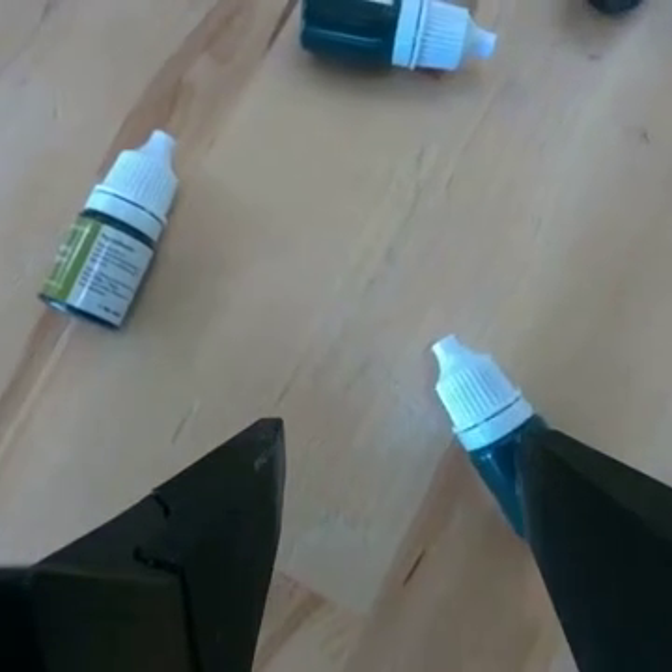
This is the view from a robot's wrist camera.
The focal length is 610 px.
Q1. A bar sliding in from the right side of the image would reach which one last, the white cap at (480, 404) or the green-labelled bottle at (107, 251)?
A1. The green-labelled bottle

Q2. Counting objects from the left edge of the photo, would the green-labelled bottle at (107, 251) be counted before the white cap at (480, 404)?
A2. Yes

